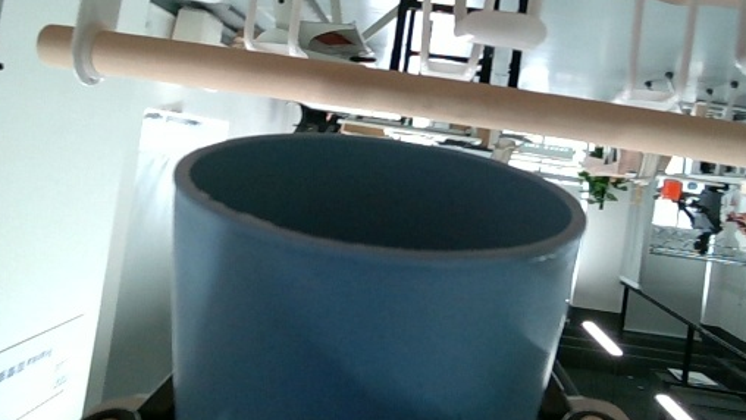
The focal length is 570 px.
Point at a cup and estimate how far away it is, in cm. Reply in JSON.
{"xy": [373, 322], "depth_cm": 7.2}
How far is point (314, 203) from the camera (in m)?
0.131
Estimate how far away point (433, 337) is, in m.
0.074
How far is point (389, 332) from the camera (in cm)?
7.2
